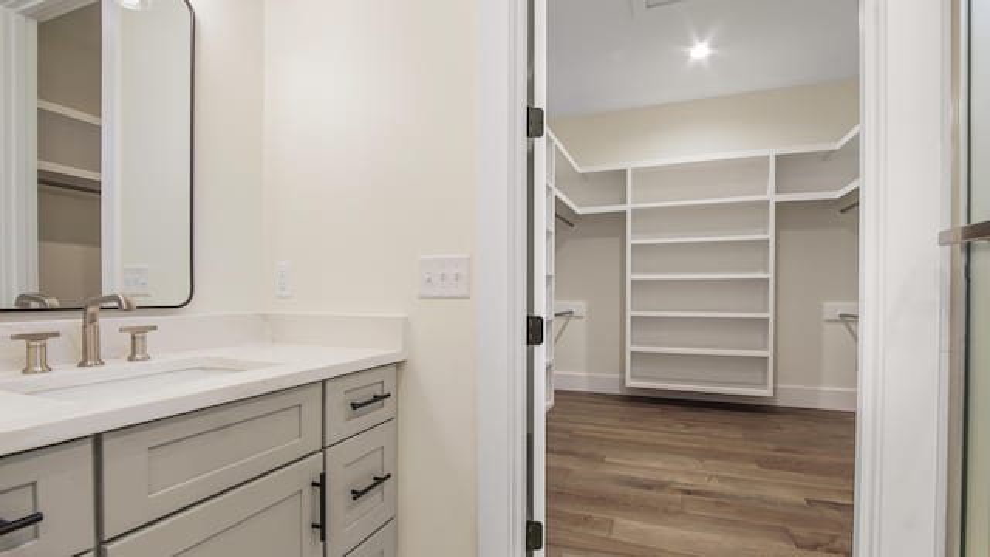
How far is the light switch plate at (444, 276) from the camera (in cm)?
139.2
